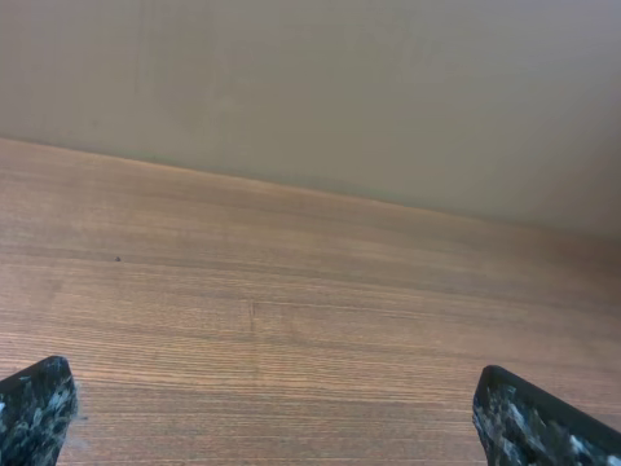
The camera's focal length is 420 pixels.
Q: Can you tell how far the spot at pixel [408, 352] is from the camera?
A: 38.5 cm
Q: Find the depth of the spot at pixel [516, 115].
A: 66.7 cm
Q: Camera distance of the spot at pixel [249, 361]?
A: 32.2 cm
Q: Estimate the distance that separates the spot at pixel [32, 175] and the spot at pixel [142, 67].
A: 19.1 cm
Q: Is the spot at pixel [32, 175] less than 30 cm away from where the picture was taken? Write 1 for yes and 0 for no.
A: 0
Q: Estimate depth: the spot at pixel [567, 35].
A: 61.4 cm
